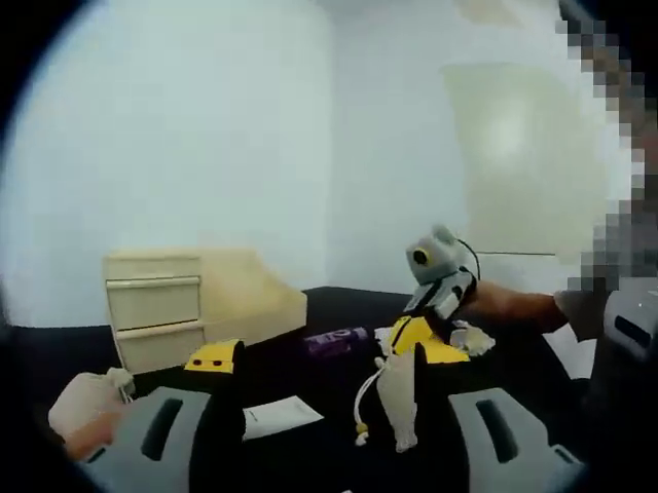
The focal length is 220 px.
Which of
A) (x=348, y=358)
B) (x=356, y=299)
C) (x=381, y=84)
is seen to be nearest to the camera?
(x=348, y=358)

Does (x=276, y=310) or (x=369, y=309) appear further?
(x=369, y=309)

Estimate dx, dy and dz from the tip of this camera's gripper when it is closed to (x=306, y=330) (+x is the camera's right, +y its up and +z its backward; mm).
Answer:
(-48, -106, -265)

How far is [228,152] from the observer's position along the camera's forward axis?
475 millimetres

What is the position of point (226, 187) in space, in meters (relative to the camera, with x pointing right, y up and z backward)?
(-0.267, 0.150, -0.483)

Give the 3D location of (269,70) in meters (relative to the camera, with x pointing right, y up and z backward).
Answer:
(-0.220, 0.612, -0.541)

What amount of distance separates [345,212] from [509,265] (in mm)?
606

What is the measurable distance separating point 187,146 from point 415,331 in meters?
0.557

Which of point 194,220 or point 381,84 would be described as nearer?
point 194,220

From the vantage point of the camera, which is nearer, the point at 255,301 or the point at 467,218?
the point at 255,301

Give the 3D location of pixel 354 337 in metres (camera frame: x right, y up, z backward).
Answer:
(0.031, -0.137, -0.312)

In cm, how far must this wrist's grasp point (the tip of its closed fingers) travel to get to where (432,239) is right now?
20.5

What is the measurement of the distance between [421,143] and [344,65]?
613mm

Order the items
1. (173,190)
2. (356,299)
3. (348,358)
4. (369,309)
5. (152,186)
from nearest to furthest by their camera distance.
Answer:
1. (348,358)
2. (152,186)
3. (173,190)
4. (369,309)
5. (356,299)

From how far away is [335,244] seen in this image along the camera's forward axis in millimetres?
834

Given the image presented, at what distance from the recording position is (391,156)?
710 millimetres

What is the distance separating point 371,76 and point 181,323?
3.462ft

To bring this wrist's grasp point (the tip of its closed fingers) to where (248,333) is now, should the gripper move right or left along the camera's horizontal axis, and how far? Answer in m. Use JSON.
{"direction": "left", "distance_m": 0.129}

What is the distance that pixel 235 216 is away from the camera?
0.512 meters

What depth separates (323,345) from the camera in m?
0.279

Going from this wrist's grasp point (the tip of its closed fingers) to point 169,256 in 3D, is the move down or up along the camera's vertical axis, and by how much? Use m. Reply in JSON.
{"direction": "up", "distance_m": 0.040}

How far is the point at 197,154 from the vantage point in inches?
15.88

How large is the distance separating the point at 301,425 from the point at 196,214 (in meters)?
0.458

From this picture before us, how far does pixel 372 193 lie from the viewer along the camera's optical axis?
2.470 ft

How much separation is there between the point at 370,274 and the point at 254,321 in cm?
51.9

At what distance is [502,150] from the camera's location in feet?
1.622

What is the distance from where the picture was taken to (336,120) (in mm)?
825
